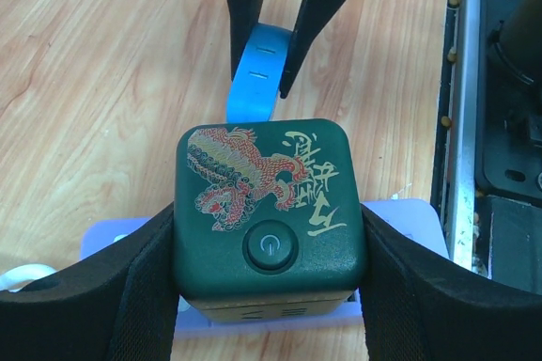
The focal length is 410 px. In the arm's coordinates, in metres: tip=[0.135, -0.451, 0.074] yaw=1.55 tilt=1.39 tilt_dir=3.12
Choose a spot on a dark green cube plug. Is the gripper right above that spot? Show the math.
Dark green cube plug: at (270, 239)
Spot straight below the gripper: (273, 208)
Gap right in the picture ≈ -0.001 m
Gap up in the picture ≈ -0.022 m
Picture right, in the arm's axes = (cos(yaw), sin(yaw)) = (cos(1.55), sin(1.55)) = (0.021, 1.000)
Picture up, in the arm's axes = (-sin(yaw), cos(yaw)) = (-1.000, 0.021)
Move = gap right · picture right + gap up · picture up = -0.001 · (0.021, 1.000) + (-0.022) · (-1.000, 0.021) = (0.022, -0.001) m
Goal = tip + move = (0.135, -0.451) + (0.022, -0.001) = (0.157, -0.452) m
Length of the move = √(0.022² + (-0.001)²) = 0.022 m
Lined up (within 0.02 m)? 0.022 ≥ 0.02, so no
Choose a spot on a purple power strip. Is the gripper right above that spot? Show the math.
Purple power strip: at (408, 214)
Spot straight below the gripper: (273, 208)
Gap right in the picture ≈ 0.060 m
Gap up in the picture ≈ 0.011 m
Picture right, in the arm's axes = (cos(yaw), sin(yaw)) = (cos(1.55), sin(1.55)) = (0.021, 1.000)
Picture up, in the arm's axes = (-sin(yaw), cos(yaw)) = (-1.000, 0.021)
Move = gap right · picture right + gap up · picture up = 0.060 · (0.021, 1.000) + 0.011 · (-1.000, 0.021) = (-0.010, 0.060) m
Goal = tip + move = (0.135, -0.451) + (-0.010, 0.060) = (0.125, -0.391) m
Length of the move = √((-0.010)² + 0.060²) = 0.061 m
Lined up (within 0.02 m)? 0.061 ≥ 0.02, so no
